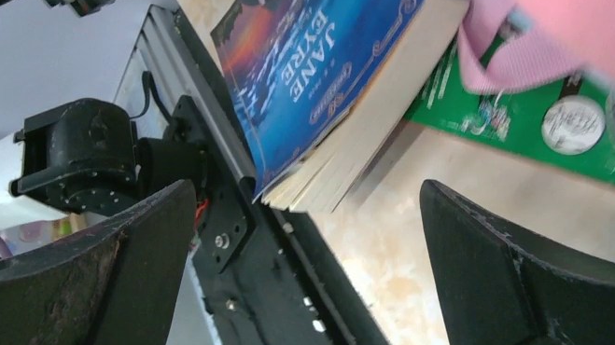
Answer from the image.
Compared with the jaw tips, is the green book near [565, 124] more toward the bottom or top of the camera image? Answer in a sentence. The green book near [565, 124] is closer to the top edge than the jaw tips.
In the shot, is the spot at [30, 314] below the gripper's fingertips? Yes.
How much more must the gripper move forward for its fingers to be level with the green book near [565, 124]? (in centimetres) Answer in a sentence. That'd be 2.9 cm.
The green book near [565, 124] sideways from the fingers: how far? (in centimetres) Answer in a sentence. That's 10.6 cm right.
